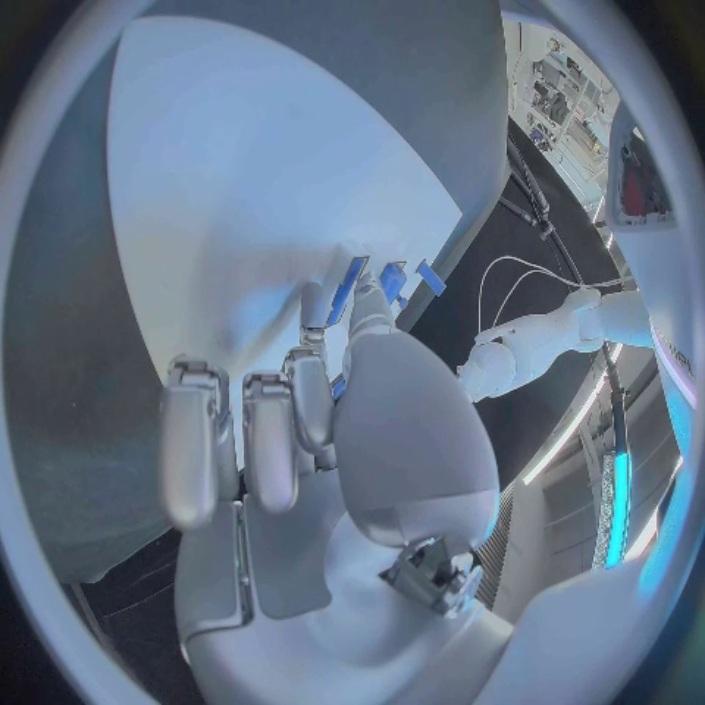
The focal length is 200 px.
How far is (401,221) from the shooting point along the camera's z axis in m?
0.149

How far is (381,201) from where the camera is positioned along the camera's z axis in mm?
116

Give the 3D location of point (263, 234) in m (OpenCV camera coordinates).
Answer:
(-0.035, -0.040, 0.075)

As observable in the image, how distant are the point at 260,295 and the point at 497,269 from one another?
745mm

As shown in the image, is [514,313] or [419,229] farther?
[514,313]

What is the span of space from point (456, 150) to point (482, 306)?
608 mm

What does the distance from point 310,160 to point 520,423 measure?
117.2cm

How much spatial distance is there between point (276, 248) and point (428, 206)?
6.11 inches

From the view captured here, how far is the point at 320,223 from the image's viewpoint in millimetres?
95

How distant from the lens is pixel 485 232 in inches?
21.10

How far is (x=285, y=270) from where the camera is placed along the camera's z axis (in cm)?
9.9

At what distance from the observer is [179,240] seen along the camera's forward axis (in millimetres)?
49

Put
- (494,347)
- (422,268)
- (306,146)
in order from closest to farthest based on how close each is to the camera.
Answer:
(306,146), (422,268), (494,347)

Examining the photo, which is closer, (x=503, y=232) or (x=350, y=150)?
(x=350, y=150)

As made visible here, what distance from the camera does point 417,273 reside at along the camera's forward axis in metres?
0.276

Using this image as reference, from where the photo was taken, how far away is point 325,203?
88mm

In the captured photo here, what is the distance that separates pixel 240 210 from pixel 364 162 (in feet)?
0.214

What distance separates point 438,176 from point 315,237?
0.133 metres

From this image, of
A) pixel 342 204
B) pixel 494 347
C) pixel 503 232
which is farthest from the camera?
pixel 503 232

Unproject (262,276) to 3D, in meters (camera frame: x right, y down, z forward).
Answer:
(-0.041, -0.029, 0.090)

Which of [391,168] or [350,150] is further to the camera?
[391,168]

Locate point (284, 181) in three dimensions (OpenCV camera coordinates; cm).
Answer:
(-2.4, -5.4, 6.5)

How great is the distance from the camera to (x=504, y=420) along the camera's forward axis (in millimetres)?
779
